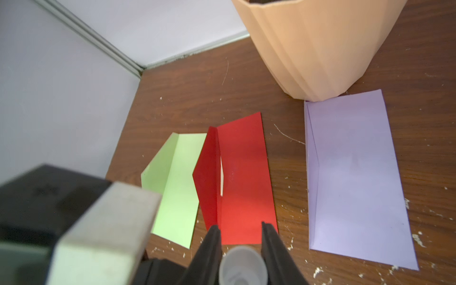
The red envelope at pixel 244,177 left of the gripper? Return a boolean.

false

I want to know the distance between the gripper fingertips and the lilac envelope at pixel 352,177.

231mm

Estimate depth: the red envelope at pixel 244,177.

319mm

How far the fingers are from the green envelope at pixel 177,187?

333mm

